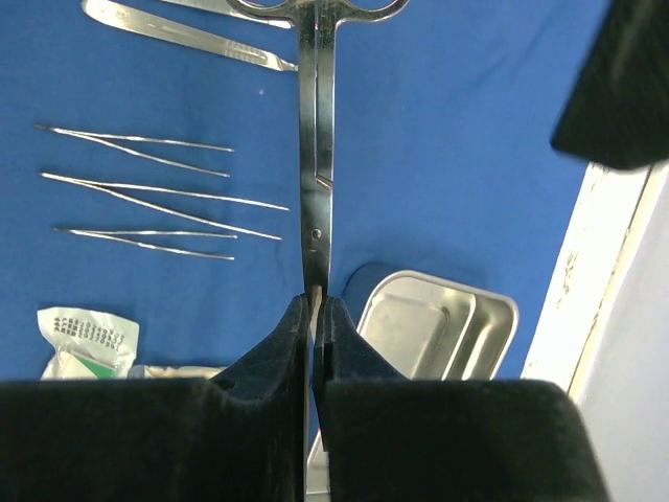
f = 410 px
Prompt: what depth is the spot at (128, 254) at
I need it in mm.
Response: approx. 248 millimetres

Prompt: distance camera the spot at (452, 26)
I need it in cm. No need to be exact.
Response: approx. 29 centimetres

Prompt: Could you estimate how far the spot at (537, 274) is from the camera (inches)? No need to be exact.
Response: approx. 16 inches

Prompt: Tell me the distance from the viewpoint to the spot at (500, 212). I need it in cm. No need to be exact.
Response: approx. 37 centimetres

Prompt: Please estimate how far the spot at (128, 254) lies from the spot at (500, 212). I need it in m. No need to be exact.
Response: approx. 0.30 metres

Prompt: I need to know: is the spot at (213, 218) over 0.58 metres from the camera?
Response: no

